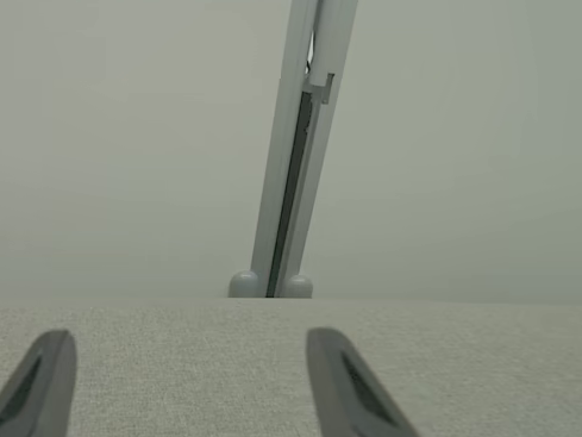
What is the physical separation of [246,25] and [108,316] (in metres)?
0.412

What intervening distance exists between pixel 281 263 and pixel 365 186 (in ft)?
0.506

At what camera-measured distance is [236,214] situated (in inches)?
30.31

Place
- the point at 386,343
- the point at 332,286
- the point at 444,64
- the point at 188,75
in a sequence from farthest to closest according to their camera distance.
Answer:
1. the point at 332,286
2. the point at 444,64
3. the point at 188,75
4. the point at 386,343

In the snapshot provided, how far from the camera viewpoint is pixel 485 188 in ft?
2.761

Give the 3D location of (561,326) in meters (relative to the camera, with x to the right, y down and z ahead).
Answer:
(0.220, 0.090, 0.501)

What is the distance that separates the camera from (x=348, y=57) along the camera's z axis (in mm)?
729

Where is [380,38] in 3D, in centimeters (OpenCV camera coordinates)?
(10.0, -20.5, 73.0)

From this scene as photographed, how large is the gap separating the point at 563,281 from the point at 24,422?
3.193 ft

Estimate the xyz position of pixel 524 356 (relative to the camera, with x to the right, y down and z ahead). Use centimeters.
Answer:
(16.4, 9.9, 42.8)

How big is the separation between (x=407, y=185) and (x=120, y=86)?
1.269 feet

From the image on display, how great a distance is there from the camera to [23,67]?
63.4 cm

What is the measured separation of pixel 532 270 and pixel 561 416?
59.1cm

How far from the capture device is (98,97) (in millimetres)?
669

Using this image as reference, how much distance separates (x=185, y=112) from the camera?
0.704 meters

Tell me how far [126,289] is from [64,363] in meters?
0.699

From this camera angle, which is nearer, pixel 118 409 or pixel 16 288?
pixel 118 409

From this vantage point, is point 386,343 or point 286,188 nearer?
point 386,343

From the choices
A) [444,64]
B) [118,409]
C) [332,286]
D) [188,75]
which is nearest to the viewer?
[118,409]

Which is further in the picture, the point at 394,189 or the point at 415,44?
the point at 394,189

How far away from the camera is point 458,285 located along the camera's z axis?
893 millimetres

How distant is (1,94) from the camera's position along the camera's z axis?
63.6 centimetres

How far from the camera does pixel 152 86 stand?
682 millimetres
